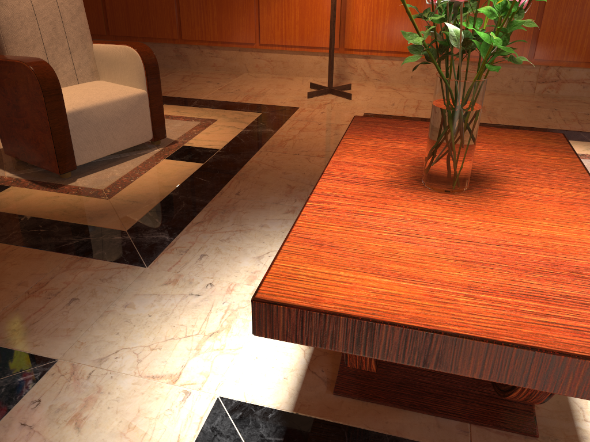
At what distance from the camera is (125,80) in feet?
9.80

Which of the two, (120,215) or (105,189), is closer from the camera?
(120,215)

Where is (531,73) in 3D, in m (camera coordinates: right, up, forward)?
(2.01, 1.08, 4.35)

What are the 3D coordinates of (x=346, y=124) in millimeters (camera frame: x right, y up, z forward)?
(359, 529, 3550)

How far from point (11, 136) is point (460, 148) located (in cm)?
244

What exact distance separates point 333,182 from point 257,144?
187 cm

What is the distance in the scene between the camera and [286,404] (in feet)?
4.46

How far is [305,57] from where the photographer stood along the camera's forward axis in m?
4.79

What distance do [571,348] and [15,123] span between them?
2718mm

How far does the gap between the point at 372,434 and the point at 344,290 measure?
561 mm

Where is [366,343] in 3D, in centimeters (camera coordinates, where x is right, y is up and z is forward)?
(12, -25, 87)

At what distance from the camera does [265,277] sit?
3.14 ft

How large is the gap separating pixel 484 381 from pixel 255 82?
3.74m

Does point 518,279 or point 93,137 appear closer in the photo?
point 518,279

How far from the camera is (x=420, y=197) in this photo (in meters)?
1.28

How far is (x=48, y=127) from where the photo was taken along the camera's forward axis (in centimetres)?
249

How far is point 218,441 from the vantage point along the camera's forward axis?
125 cm

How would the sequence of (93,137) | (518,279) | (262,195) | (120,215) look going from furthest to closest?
(93,137) > (262,195) > (120,215) > (518,279)

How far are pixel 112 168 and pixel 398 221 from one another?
206cm

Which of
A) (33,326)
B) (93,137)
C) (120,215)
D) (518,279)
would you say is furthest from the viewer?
(93,137)

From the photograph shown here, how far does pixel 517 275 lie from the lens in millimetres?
970

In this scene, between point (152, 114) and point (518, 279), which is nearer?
point (518, 279)

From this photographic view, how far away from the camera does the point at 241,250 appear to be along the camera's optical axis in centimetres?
205
